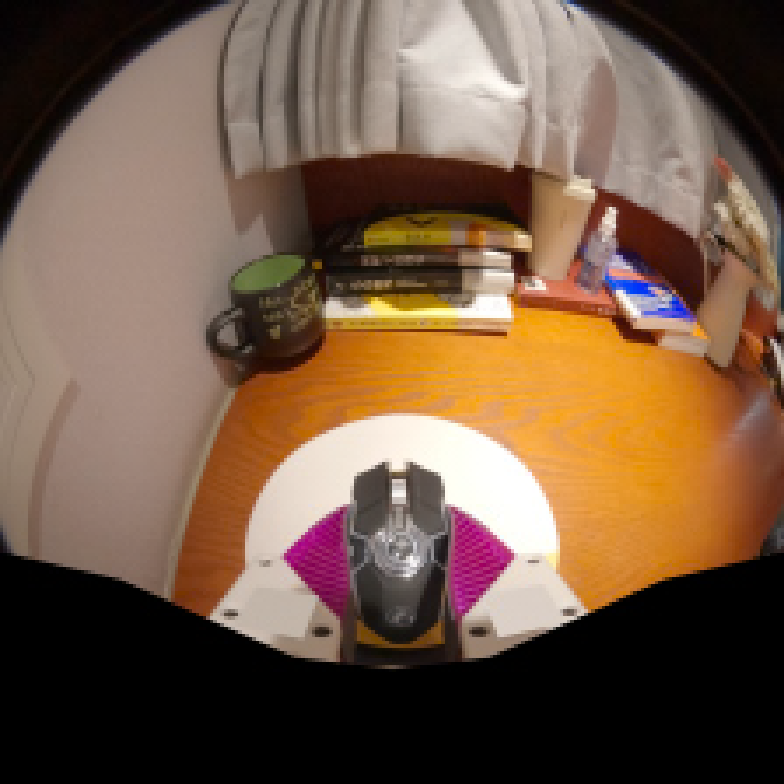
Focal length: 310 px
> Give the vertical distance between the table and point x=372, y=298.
Its height is 1.0 inches.
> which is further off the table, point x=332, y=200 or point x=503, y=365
Point x=332, y=200 is higher.
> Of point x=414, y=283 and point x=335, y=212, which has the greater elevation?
It's point x=335, y=212.
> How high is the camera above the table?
It's 8.6 inches up.
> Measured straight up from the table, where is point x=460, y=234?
Its height is 3.5 inches.
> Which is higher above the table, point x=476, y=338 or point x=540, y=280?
Point x=540, y=280 is higher.
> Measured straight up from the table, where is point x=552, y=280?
It's 1.0 inches up.
